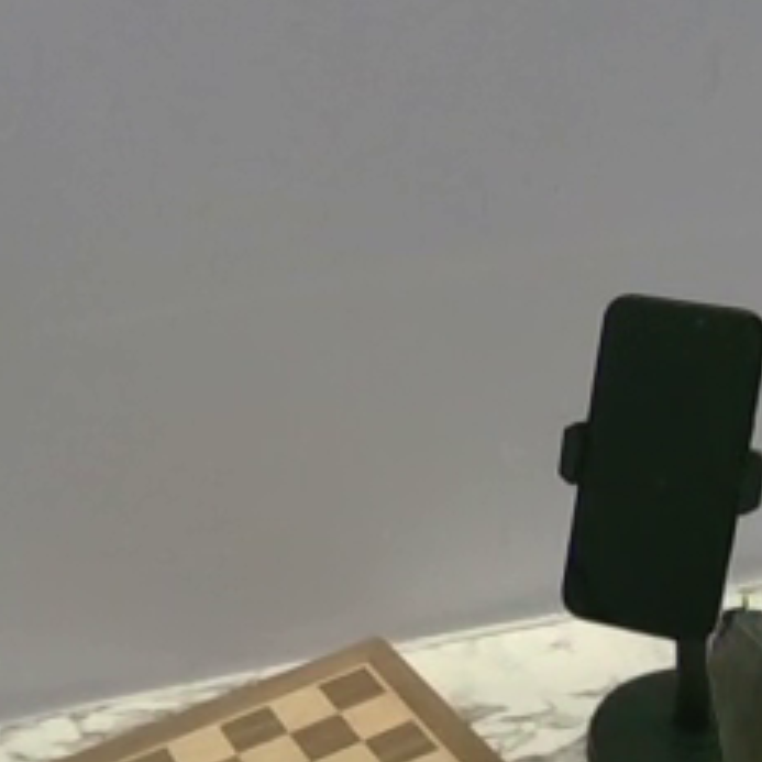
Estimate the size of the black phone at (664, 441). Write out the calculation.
Real span: about 14.5 cm
Opposite edges: (638, 630), (685, 300)
Span in pixels = sqrt((685 - 638)^2 + (630 - 300)^2) = 333 px
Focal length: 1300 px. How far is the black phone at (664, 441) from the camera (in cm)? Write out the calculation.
Depth = focal length * real span / span in pixels = 1300 * 14.5 / 333 = 56.6 cm
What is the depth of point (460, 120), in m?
0.679
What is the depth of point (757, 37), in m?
0.684
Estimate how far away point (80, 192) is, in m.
0.663
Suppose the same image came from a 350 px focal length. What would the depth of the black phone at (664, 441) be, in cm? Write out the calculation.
Depth = focal length * real span / span in pixels = 350 * 14.5 / 333 = 15.2 cm
